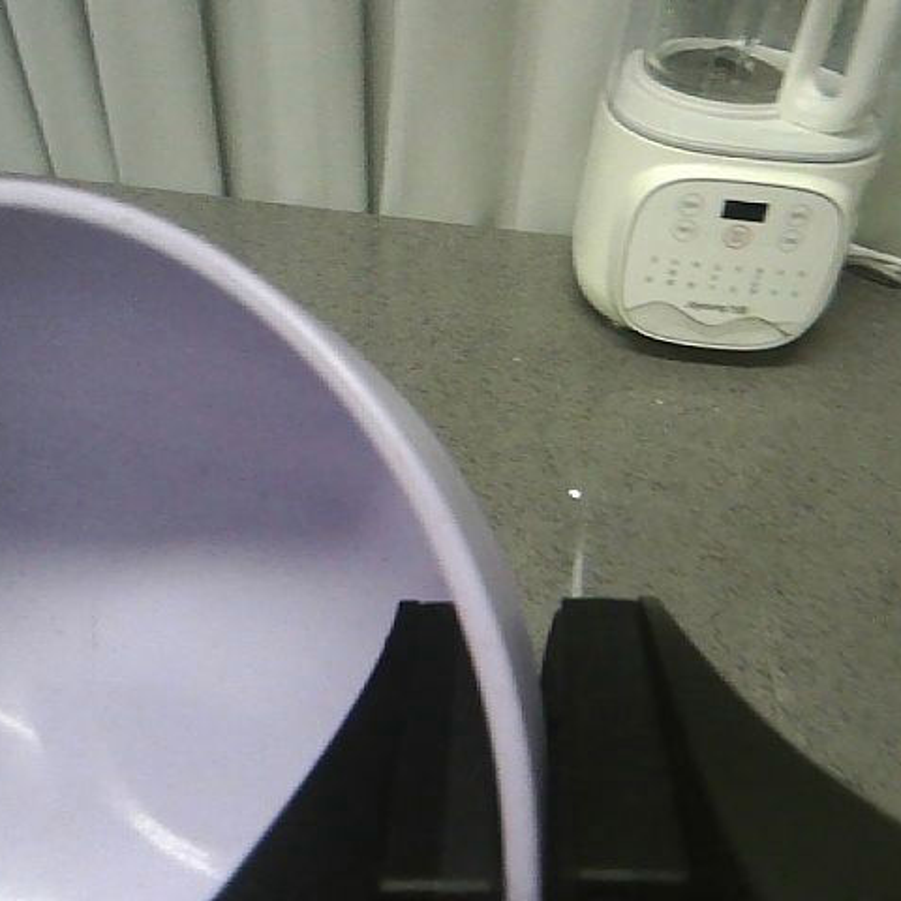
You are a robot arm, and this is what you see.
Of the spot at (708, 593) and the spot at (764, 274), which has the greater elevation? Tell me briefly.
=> The one that's higher is the spot at (764, 274).
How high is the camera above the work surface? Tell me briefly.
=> The lens's height over the work surface is 41 centimeters.
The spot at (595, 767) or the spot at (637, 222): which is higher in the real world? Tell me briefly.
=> Of the spot at (595, 767) and the spot at (637, 222), the spot at (595, 767) is higher.
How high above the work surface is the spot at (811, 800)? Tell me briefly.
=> The spot at (811, 800) is 34 centimeters above the work surface.
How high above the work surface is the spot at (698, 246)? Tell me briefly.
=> Measured up from the work surface, the spot at (698, 246) is at 10 centimeters.
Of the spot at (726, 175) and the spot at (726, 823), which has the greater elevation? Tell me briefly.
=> The one that's higher is the spot at (726, 823).
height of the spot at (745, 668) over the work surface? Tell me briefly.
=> The spot at (745, 668) is 0 centimeters above the work surface.
